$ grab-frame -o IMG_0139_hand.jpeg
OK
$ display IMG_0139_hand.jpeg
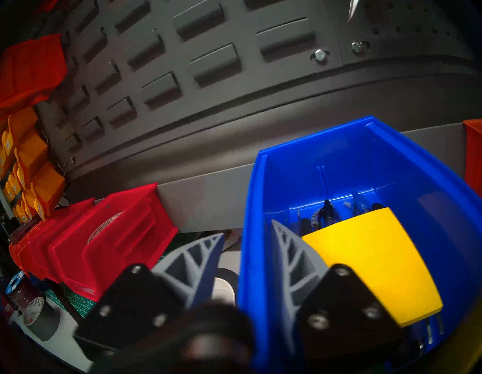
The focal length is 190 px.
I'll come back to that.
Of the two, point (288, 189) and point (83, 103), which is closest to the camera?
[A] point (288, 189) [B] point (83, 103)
[A] point (288, 189)
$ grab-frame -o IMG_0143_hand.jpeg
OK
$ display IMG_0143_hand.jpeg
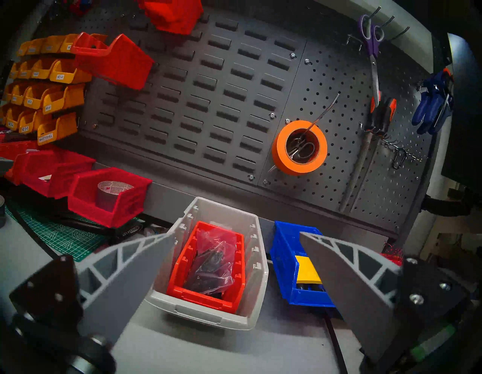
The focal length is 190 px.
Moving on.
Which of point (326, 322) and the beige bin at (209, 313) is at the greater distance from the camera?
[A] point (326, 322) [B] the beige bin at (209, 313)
[A] point (326, 322)
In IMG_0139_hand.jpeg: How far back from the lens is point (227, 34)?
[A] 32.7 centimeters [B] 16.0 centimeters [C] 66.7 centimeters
[B] 16.0 centimeters
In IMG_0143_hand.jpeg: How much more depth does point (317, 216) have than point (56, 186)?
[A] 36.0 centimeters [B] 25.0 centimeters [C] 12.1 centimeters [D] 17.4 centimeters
[D] 17.4 centimeters
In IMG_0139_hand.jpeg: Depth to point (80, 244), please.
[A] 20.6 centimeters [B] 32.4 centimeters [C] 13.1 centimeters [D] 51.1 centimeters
[A] 20.6 centimeters
